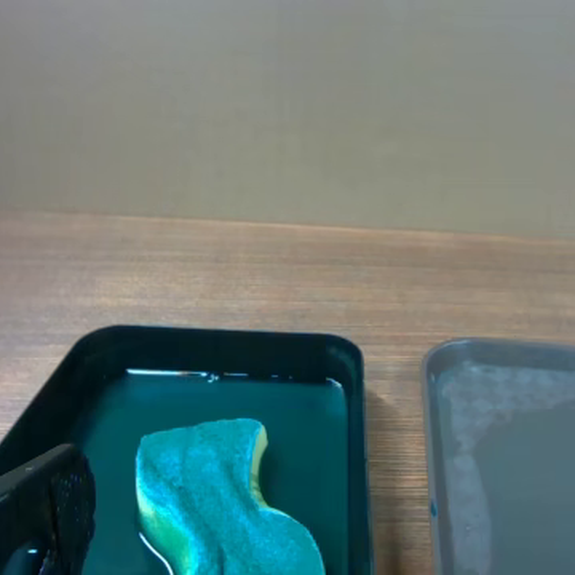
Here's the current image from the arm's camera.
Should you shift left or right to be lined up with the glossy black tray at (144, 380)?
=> Left
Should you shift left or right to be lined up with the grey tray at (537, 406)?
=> Right
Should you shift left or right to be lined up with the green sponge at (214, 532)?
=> Left
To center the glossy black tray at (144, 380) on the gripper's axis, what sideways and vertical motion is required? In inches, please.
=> Left by 5.6 inches, then down by 5.5 inches
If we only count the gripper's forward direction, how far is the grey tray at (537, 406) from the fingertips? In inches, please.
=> 8.6 inches
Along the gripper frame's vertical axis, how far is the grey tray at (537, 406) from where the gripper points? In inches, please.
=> Down by 6.3 inches
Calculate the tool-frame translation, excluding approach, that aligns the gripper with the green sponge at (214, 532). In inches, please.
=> Left by 2.5 inches, then down by 5.2 inches
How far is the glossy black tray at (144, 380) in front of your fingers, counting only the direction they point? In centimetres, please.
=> 22.1 centimetres
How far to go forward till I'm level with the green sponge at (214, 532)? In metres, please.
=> 0.092 metres
